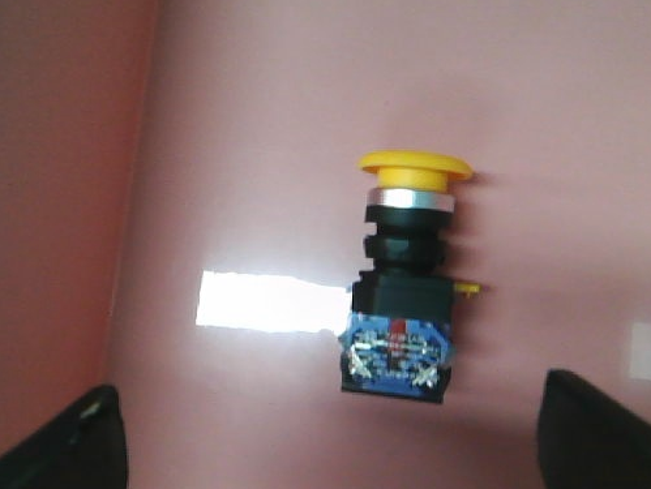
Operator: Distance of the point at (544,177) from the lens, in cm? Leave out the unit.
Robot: 21.8
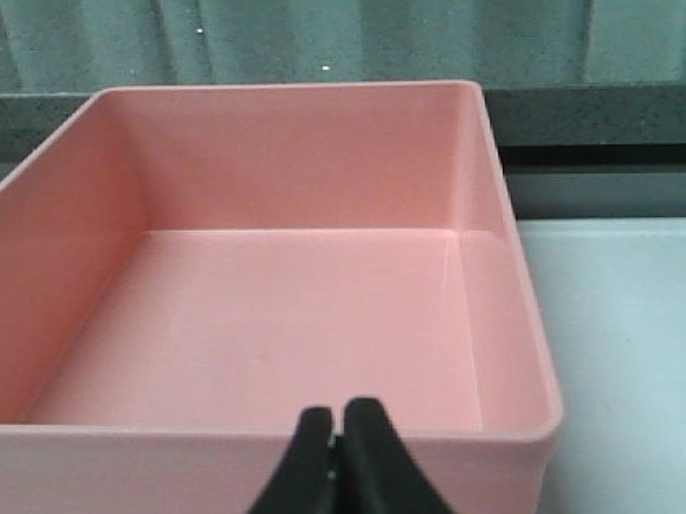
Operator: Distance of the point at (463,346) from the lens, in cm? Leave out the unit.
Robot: 40.8
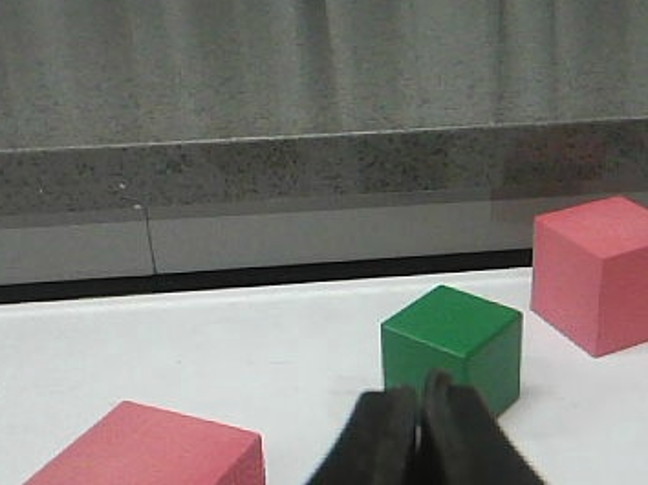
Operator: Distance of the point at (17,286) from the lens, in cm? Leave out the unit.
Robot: 55.7
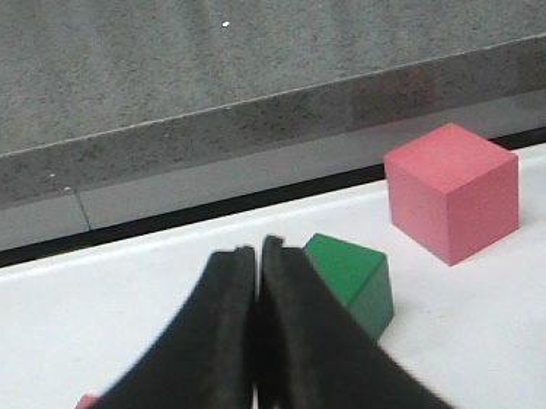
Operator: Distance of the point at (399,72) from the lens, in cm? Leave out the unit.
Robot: 49.3
